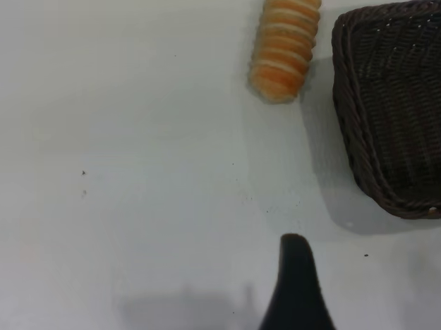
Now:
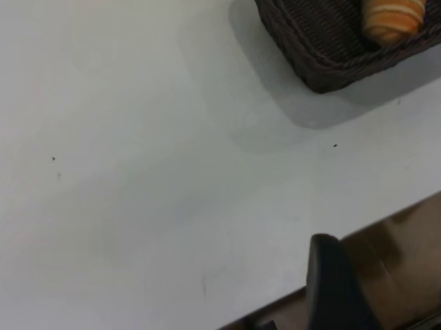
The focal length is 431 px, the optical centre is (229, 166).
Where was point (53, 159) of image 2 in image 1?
[84, 173]
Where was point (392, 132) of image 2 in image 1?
[426, 262]
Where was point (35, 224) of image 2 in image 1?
[47, 238]
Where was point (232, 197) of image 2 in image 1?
[246, 275]
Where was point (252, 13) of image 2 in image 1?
[326, 84]
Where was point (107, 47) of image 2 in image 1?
[171, 73]
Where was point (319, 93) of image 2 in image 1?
[367, 195]
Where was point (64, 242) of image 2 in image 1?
[69, 266]
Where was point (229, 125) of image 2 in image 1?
[266, 198]
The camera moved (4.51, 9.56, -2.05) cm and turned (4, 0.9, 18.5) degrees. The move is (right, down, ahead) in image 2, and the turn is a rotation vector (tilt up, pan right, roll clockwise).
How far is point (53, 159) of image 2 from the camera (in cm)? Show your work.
In image 1: (84, 173)
Lens distortion: small
With the camera's turn undone = (84, 173) rotated by (-4, -0.9, -18.5) degrees = (90, 250)
Parallax in y = 250 - 159 = 91 px
Pixels from centre = 250 - 166 = 84 px
Depth = (focal length * move down - pixels from centre * move ahead) / parallax = (431 * 9.56 - 84 * (-2.05)) / 91 = (4120.36 - (-172.2)) / 91 = 4292.56 / 91 = 47.2 cm
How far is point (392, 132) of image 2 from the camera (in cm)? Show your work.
In image 1: (426, 262)
Lens distortion: small
With the camera's turn undone = (426, 262) rotated by (-4, -0.9, -18.5) degrees = (446, 225)
Parallax in y = 225 - 132 = 93 px
Pixels from centre = 225 - 166 = 59 px
Depth = (focal length * move down - pixels from centre * move ahead) / parallax = (431 * 9.56 - 59 * (-2.05)) / 93 = (4120.36 - (-120.95)) / 93 = 4241.31 / 93 = 45.6 cm
